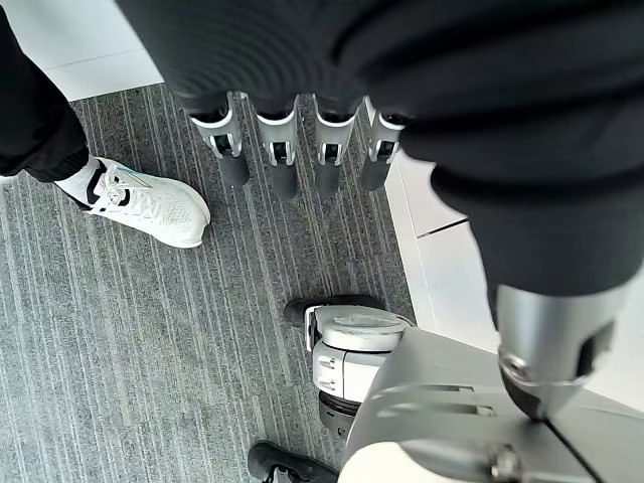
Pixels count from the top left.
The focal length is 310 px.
Range to point x=292, y=248?
a) 32.2 cm
b) 118.8 cm
c) 228.2 cm
d) 61.9 cm
-> d
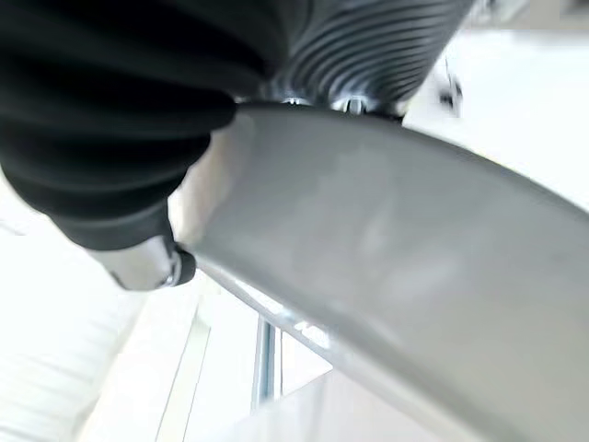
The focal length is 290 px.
Range to point x=511, y=285?
a) 10.7 cm
b) 3.8 cm
c) 6.4 cm
-> c
